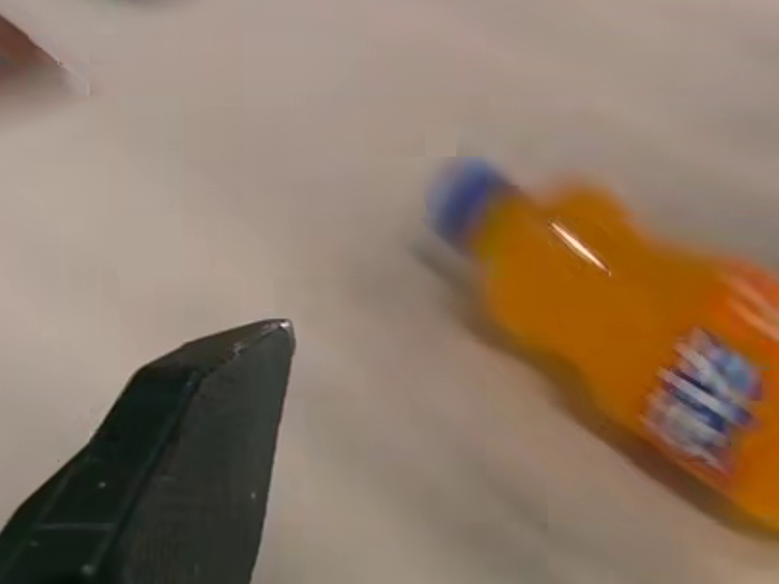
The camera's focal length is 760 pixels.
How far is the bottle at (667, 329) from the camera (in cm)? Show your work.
Actual span ≈ 5.4 cm
Edge pixels: (607, 420), (716, 256)
Apparent span = √((716 − 607)² + (420 − 256)²) = 197 px
Distance = focal length × actual span / apparent span = 760 × 5.4 / 197 = 20.8 cm
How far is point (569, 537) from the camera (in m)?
0.192
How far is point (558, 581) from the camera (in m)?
0.184
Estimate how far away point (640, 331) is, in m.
0.199
